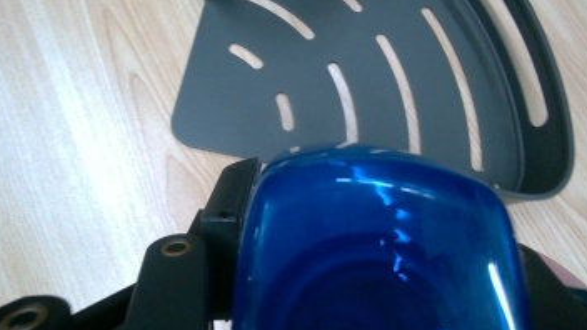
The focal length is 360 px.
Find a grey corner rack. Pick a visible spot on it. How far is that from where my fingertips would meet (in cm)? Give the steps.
Where the fingertips would meet: at (311, 194), depth ≈ 11.2 cm
Grey corner rack: at (367, 60), depth ≈ 23.9 cm
Forward = object depth - fingertip depth = 23.9 - 11.2 = 12.7 cm
Right of the fingertips ≈ 4.7 cm
Down from the fingertips ≈ -8.0 cm
Distance = √(forward² + right² + down²) = √(12.7² + 4.7² + (-8.0)²) = 15.7 cm
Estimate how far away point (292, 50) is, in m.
0.236
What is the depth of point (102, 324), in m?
0.068
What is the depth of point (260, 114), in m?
0.226
